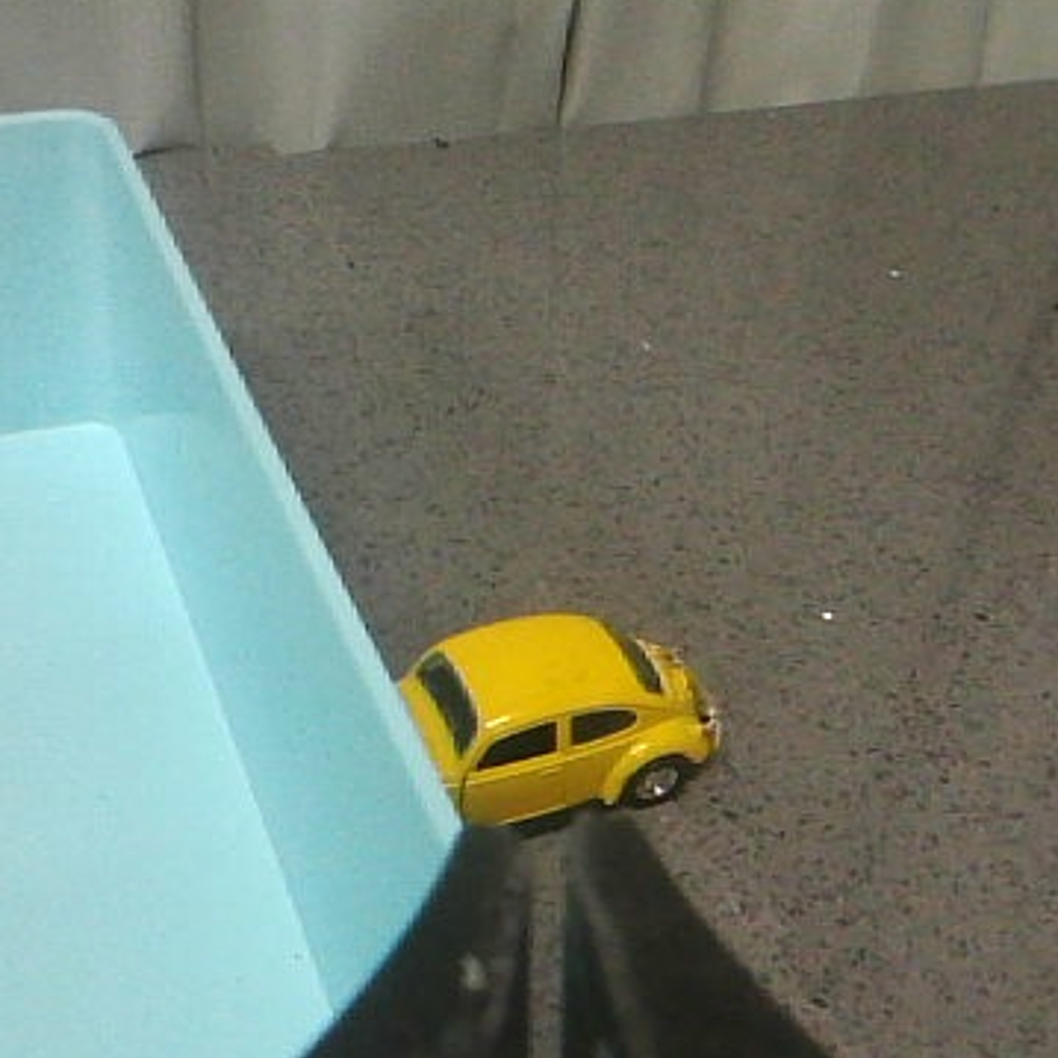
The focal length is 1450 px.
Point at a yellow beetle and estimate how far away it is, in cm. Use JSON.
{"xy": [546, 714], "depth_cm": 34.2}
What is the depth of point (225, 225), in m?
0.59
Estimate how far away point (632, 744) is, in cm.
35.6
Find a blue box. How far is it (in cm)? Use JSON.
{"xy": [22, 803], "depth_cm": 35.4}
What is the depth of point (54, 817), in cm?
35.1
